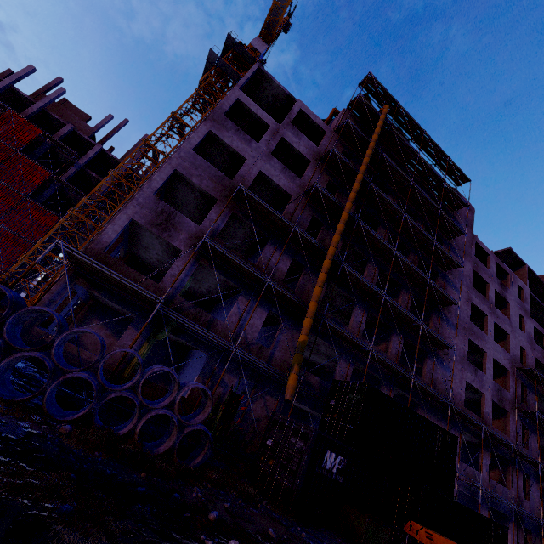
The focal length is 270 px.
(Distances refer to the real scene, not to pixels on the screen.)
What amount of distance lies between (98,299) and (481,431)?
30421mm

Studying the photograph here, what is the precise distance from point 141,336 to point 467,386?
93.8 feet

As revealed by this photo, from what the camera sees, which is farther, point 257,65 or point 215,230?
point 257,65

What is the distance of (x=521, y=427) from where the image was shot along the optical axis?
25.6 m

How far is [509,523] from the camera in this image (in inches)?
832

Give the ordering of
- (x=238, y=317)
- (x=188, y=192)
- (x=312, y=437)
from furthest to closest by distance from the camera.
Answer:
(x=188, y=192) > (x=238, y=317) > (x=312, y=437)

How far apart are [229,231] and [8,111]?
35.2 meters

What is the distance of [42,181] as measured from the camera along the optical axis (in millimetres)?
34469

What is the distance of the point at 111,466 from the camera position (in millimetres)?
5984

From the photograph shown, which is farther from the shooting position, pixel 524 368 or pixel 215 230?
pixel 524 368

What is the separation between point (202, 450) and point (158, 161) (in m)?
28.4

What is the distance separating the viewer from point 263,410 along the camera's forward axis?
47.6ft

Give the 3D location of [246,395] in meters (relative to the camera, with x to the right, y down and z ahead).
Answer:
(-1.64, 8.08, 17.77)

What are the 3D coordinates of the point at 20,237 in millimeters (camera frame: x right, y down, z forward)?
(-26938, -3692, 29172)

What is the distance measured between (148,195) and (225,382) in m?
10.6

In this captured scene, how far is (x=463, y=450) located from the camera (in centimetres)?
2686

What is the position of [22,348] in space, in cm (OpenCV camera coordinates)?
(-653, 202, 712)

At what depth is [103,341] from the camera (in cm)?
805

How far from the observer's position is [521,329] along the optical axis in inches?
1270

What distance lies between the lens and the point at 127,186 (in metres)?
25.8

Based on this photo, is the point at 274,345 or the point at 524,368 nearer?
the point at 274,345

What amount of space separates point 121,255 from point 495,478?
36.5 m

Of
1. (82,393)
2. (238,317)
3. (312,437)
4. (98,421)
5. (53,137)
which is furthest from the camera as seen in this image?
(53,137)
